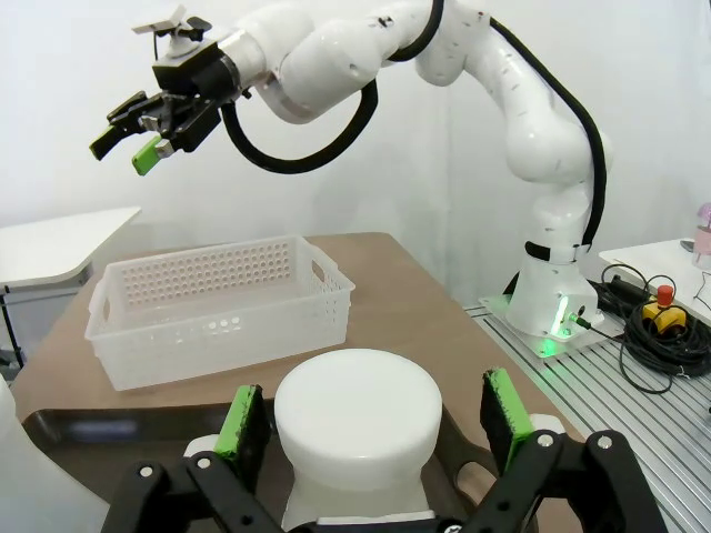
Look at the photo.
The range from the camera to the point at [208, 174] is 124 cm.
The distance of the point at [422, 110] from the point at [208, 174] is about 75 cm.
Looking through the camera, the point at [646, 112] is about 139 cm away.
The photo places the point at [284, 106] at a depth of 49 cm.
The distance from the camera to the point at [201, 211] is 129 cm.
The camera sees the point at [68, 218] at a depth of 106 cm.
The point at [176, 193] lies at roughly 124 cm from the camera.
